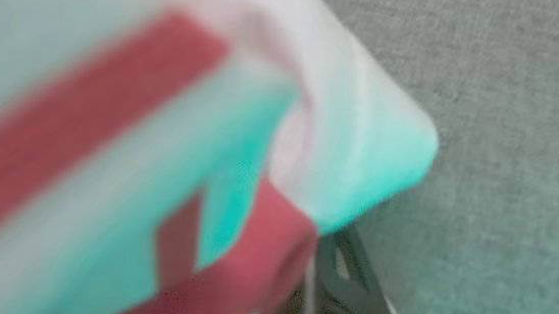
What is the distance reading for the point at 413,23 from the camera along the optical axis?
0.120 meters

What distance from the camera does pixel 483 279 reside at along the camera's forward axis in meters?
0.095

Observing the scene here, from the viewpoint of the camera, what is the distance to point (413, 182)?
103 mm

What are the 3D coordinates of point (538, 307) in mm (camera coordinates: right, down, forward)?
(49, 28, 91)

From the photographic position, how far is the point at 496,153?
0.104 metres

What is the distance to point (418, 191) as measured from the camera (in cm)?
10.4

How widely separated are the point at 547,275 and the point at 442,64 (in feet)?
0.166

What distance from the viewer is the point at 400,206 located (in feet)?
0.341

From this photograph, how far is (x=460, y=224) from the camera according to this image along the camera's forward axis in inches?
3.93

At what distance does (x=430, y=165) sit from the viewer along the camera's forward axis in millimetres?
106

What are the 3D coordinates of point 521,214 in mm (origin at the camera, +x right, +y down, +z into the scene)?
(48, 12, 98)

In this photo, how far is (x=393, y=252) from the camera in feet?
0.331

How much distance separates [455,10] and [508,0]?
1.2 centimetres

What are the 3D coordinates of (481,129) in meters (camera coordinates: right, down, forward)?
(0.043, -0.006, 0.106)

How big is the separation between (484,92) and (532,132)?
13 millimetres
